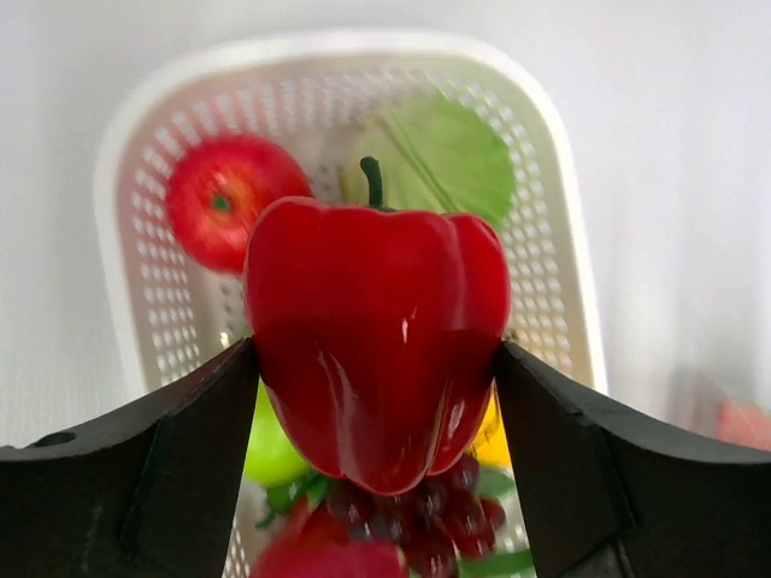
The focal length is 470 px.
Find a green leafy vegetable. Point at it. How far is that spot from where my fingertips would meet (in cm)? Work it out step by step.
Where the fingertips would meet: pixel (381, 354), depth ≈ 14.9 cm
Green leafy vegetable: pixel (446, 163), depth ≈ 23.9 cm
Forward = object depth − fingertip depth = 23.9 − 14.9 = 9.0 cm
Right of the fingertips ≈ 3.2 cm
Down from the fingertips ≈ -8.6 cm
Distance = √(forward² + right² + down²) = √(9.0² + 3.2² + (-8.6)²) = 12.9 cm
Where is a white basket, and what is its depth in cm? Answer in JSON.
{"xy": [298, 90], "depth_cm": 25.0}
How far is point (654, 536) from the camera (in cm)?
6.3
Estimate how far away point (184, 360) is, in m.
0.26
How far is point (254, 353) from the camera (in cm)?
13.6
